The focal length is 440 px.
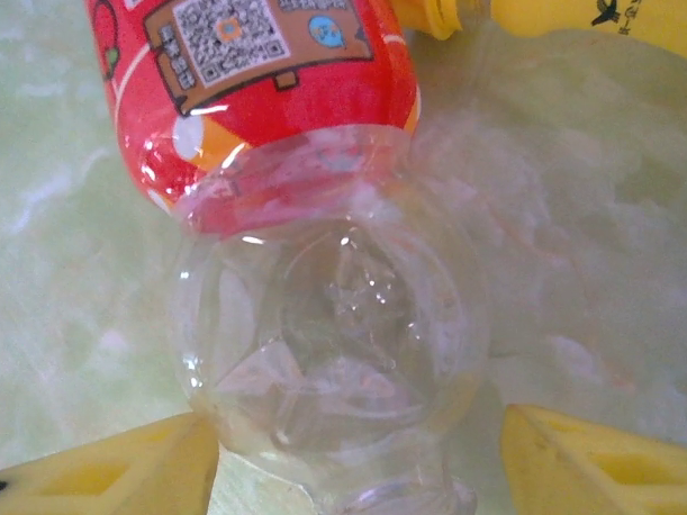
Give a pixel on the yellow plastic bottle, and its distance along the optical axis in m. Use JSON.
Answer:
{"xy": [595, 9], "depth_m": 0.084}

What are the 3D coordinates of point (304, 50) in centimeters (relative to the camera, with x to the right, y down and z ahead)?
(-0.6, -3.1, 6.6)

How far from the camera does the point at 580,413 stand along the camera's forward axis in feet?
0.33

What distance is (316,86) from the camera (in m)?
0.07

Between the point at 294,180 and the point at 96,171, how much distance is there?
10.0cm

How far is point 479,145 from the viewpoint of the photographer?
11.3 centimetres

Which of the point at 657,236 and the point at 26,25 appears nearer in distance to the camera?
the point at 657,236

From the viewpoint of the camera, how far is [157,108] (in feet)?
0.22

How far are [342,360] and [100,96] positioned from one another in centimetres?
12.2

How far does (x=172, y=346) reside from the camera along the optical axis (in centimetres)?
12.4

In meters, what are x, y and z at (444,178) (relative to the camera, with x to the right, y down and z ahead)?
(0.027, -0.021, 0.114)

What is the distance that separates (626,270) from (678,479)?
2.10 inches

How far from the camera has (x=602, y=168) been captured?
106 millimetres

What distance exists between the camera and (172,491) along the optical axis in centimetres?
7.2

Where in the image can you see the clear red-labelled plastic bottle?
[324, 313]

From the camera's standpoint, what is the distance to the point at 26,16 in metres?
0.16

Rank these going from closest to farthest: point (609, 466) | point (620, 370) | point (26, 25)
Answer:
1. point (609, 466)
2. point (620, 370)
3. point (26, 25)

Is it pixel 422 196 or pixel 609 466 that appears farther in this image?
pixel 422 196

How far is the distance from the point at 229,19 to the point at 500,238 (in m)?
0.08
